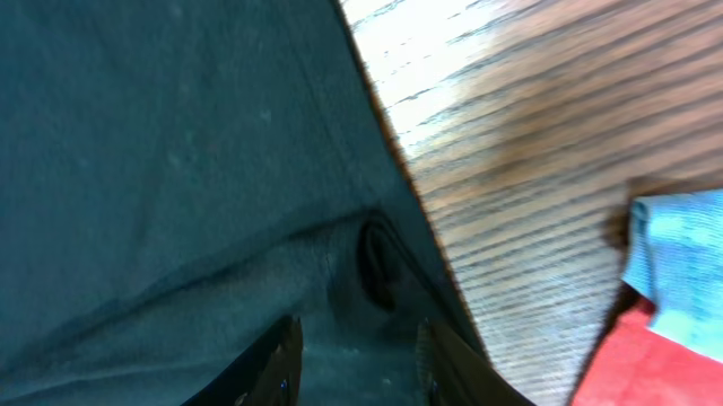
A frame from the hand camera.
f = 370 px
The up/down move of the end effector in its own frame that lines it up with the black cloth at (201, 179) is 0.016 m up.
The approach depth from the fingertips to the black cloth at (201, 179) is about 0.069 m.
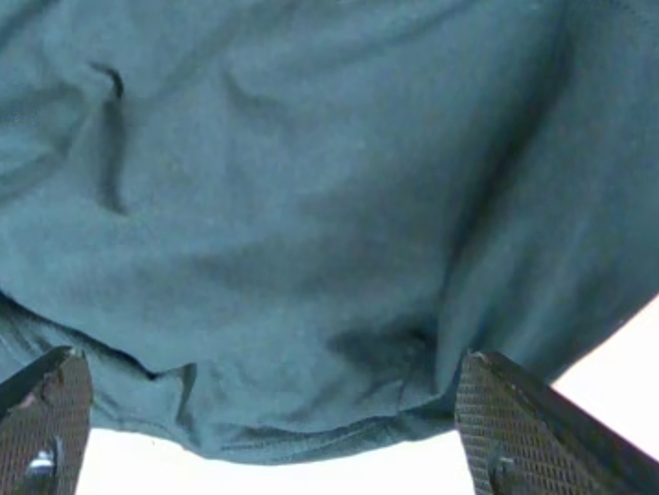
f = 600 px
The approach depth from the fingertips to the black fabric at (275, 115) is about 0.147 m.
